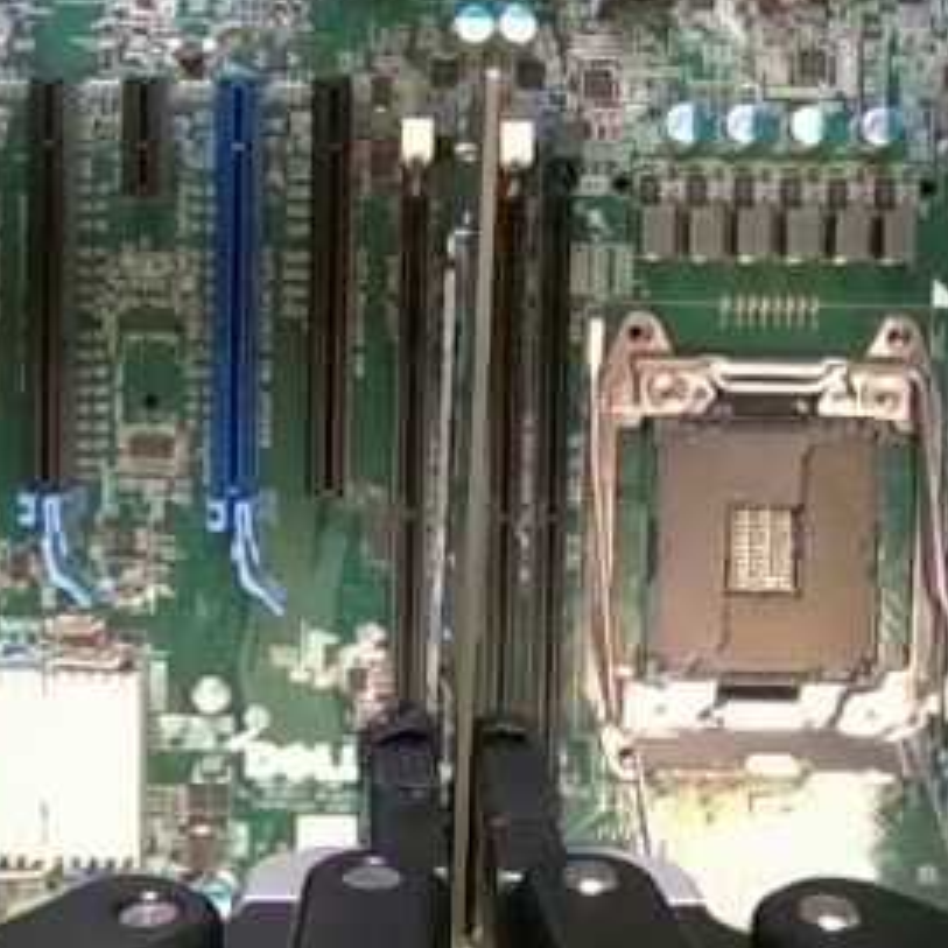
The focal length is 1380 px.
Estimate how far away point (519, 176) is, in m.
0.291
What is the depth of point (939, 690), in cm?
29.9
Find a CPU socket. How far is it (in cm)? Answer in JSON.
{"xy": [760, 540], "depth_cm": 30.0}
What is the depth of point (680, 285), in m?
0.300
